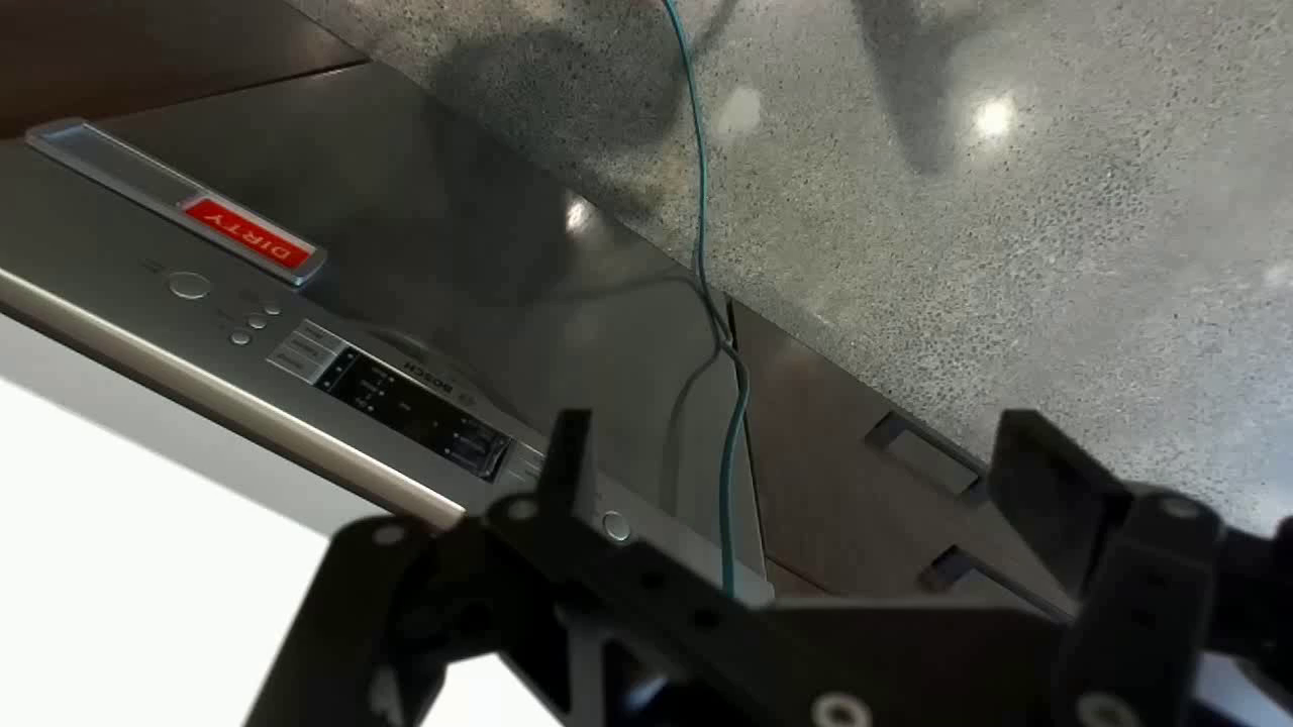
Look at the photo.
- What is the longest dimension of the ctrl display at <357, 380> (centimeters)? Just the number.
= 11.8
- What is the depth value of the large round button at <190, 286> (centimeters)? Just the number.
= 43.3
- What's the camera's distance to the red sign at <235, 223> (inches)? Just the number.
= 20.1
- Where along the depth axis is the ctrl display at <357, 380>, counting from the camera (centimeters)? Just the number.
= 45.6
